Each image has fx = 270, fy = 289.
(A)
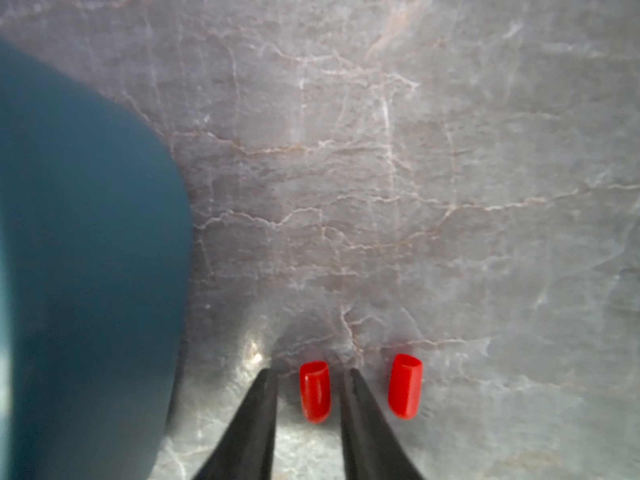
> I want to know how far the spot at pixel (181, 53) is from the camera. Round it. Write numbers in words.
three inches
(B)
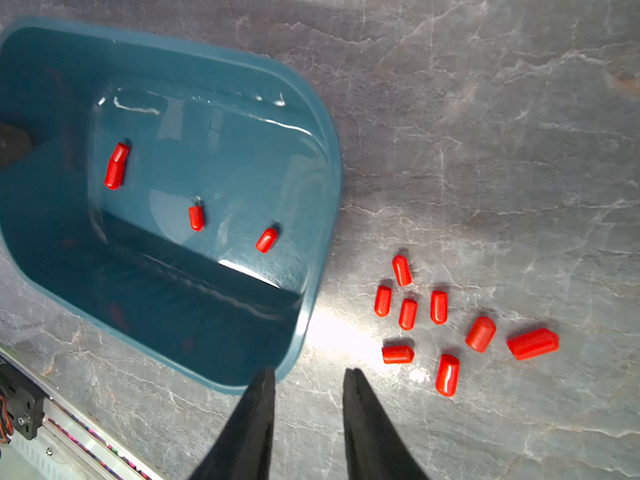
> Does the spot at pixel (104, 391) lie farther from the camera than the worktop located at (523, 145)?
yes
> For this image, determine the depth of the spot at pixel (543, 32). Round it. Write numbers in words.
six inches
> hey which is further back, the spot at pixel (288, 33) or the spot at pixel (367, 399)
the spot at pixel (288, 33)
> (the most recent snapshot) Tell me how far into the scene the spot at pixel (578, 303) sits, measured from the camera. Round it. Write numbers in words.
six inches
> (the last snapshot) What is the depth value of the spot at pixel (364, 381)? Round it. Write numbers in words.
four inches
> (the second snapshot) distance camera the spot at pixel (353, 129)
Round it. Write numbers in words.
seven inches
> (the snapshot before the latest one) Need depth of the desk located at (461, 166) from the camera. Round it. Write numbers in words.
three inches
